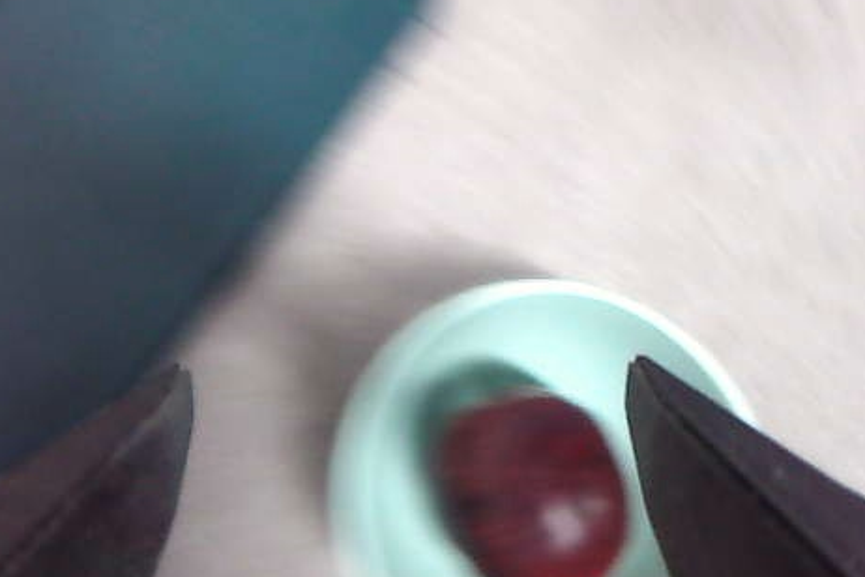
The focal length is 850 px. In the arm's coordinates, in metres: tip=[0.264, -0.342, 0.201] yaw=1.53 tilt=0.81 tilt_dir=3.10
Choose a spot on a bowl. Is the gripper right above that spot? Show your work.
Bowl: at (382, 480)
Where the gripper would land: (418, 502)
Gap right in the picture ≈ -0.012 m
Gap up in the picture ≈ 0.007 m
Picture right, in the arm's axes = (cos(yaw), sin(yaw)) = (cos(1.53), sin(1.53)) = (0.041, 0.999)
Picture up, in the arm's axes = (-sin(yaw), cos(yaw)) = (-0.999, 0.041)
Move = gap right · picture right + gap up · picture up = -0.012 · (0.041, 0.999) + 0.007 · (-0.999, 0.041) = (-0.007, -0.012) m
New position = tip + move = (0.264, -0.342) + (-0.007, -0.012) = (0.257, -0.354) m
Distance to move = √((-0.007)² + (-0.012)²) = 0.014 m
Lined up (within 0.02 m)? 0.014 < 0.02, so yes
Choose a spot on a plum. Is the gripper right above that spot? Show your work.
Plum: at (534, 495)
Where the gripper would land: (418, 502)
Gap right in the picture ≈ 0.031 m
Gap up in the picture ≈ -0.003 m
Picture right, in the arm's axes = (cos(yaw), sin(yaw)) = (cos(1.53), sin(1.53)) = (0.041, 0.999)
Picture up, in the arm's axes = (-sin(yaw), cos(yaw)) = (-0.999, 0.041)
Move = gap right · picture right + gap up · picture up = 0.031 · (0.041, 0.999) + (-0.003) · (-0.999, 0.041) = (0.004, 0.031) m
New position = tip + move = (0.264, -0.342) + (0.004, 0.031) = (0.268, -0.311) m
Distance to move = √(0.004² + 0.031²) = 0.031 m
Lined up (within 0.02 m)? 0.031 ≥ 0.02, so no
